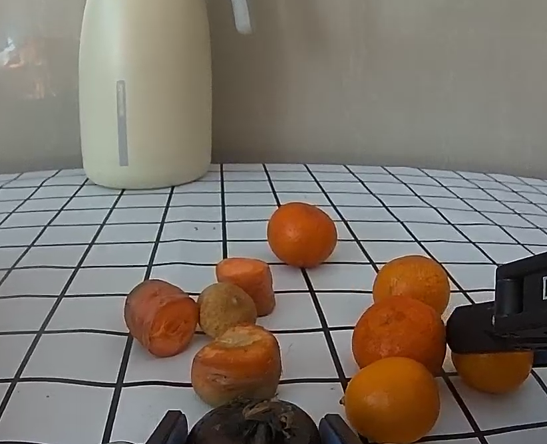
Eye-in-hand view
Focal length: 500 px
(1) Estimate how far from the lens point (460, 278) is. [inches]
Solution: 12.0 inches, roughly.
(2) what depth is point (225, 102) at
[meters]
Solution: About 0.576 meters from the camera.
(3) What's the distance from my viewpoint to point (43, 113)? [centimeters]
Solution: It's about 55.5 centimeters away.
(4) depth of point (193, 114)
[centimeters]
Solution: Approximately 46.8 centimeters.
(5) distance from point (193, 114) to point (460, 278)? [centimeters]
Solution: roughly 29.0 centimeters
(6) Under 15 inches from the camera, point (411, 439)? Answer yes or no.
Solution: Yes.
